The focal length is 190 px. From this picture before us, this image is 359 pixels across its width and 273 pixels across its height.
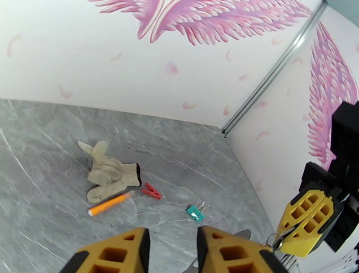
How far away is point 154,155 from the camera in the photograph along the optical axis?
1.960ft

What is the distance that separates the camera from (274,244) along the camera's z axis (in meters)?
0.126

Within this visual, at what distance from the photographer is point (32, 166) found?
0.351m

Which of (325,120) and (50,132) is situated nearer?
(50,132)

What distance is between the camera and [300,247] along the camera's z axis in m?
0.115

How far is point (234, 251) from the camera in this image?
0.071m

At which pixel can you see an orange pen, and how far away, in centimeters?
(110,203), 39.6 centimeters

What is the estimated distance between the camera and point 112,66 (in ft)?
1.738

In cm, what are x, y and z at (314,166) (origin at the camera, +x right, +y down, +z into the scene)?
(16.1, 3.0, 17.1)

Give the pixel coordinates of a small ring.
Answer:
(273, 241)

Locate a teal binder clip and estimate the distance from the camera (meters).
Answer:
[195, 213], 0.503 meters

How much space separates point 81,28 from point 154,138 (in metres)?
0.440

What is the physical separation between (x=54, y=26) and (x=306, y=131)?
0.983 metres

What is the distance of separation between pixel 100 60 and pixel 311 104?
833 millimetres

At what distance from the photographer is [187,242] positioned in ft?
1.436

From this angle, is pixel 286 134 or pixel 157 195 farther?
pixel 286 134

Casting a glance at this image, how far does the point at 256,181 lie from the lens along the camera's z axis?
0.836 m

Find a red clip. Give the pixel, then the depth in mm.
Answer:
(151,191), 484 mm

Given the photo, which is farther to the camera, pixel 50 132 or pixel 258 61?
pixel 258 61

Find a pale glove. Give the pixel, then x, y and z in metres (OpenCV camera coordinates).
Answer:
(108, 172), at (-0.162, 0.076, 0.425)

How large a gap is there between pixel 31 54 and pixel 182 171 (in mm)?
614

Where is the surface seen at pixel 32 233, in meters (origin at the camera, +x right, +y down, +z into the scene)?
(-0.293, 0.190, 0.254)
